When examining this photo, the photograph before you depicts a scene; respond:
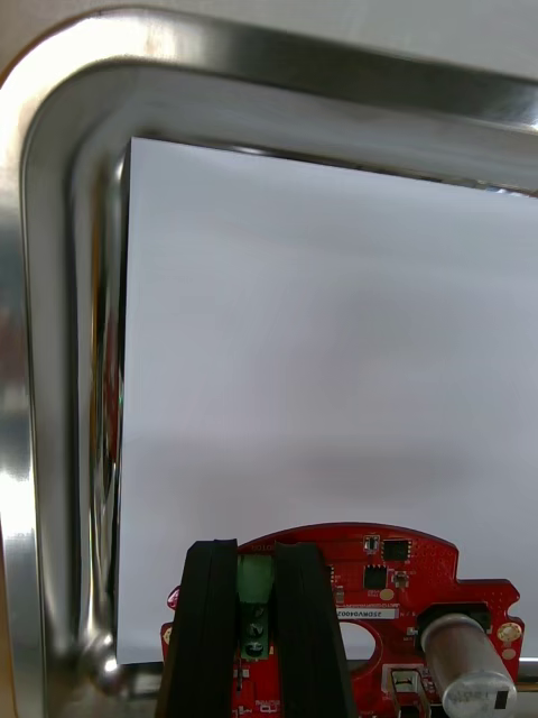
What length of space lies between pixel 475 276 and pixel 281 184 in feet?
0.239

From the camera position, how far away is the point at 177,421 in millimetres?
153

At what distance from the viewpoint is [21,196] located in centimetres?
10.2

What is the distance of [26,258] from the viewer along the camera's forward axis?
10.7cm

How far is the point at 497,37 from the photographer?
0.414ft

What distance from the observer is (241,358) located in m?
0.148

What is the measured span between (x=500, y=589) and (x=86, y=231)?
150mm

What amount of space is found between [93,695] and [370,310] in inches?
7.37

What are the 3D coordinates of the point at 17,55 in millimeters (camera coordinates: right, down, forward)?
(-51, -62, 92)

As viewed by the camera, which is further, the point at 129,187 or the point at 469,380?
the point at 469,380

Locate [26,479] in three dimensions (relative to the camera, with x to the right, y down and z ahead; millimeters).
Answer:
(-67, 38, 127)

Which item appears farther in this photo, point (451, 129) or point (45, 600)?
point (45, 600)

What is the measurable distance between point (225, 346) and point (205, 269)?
2.6cm

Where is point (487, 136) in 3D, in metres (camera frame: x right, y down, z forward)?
(0.058, -0.053, 0.110)

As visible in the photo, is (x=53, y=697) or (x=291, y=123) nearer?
(x=291, y=123)

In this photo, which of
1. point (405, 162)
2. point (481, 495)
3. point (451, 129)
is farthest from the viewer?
point (481, 495)

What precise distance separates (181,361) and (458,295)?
0.317 feet

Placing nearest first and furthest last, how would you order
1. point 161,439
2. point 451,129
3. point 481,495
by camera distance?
1. point 451,129
2. point 161,439
3. point 481,495

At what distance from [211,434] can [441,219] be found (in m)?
0.105

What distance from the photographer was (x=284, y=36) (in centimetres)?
9.5

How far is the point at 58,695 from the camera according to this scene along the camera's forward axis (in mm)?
164

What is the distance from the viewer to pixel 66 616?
161mm

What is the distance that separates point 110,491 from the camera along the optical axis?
159 millimetres
